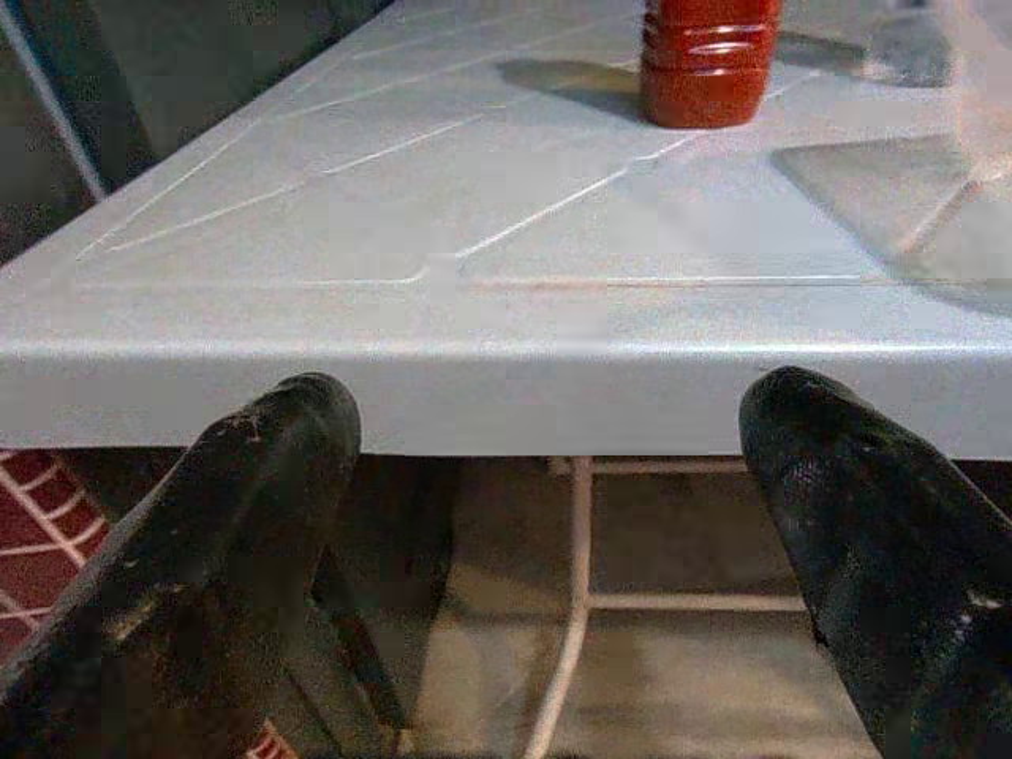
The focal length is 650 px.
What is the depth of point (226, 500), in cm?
6.5
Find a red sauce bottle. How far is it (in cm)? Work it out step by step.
Location: (707, 48)
Endpoints: (642, 64), (769, 64)
Apparent size = 769 - 642 = 127 px
Physical size ≈ 5.4 cm
Depth = focal length * physical size / apparent size = 650 * 5.4 / 127 = 27.6 cm
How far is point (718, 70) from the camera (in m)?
0.276
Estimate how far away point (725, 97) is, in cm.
28.2
